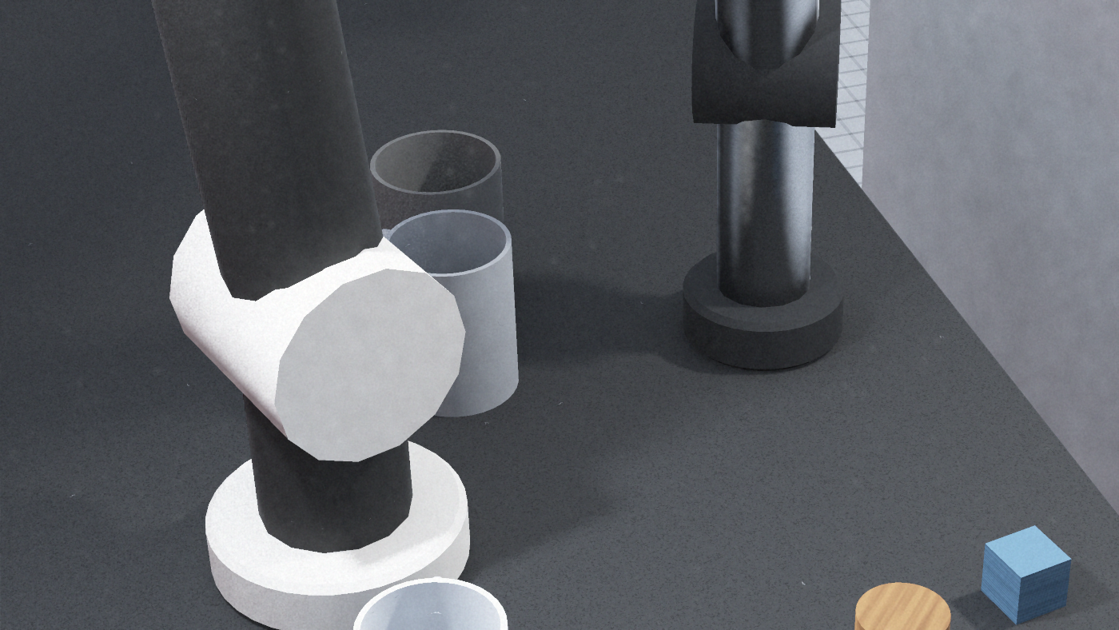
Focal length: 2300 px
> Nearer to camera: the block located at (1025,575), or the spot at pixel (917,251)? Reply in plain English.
That's the block located at (1025,575).
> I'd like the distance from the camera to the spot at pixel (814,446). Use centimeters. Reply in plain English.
Somewhere near 133cm.
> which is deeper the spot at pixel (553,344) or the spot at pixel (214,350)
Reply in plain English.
The spot at pixel (553,344), I'd say.
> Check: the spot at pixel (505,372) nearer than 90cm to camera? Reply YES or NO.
NO
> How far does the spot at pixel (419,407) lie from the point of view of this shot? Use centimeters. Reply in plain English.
Estimated at 116cm.
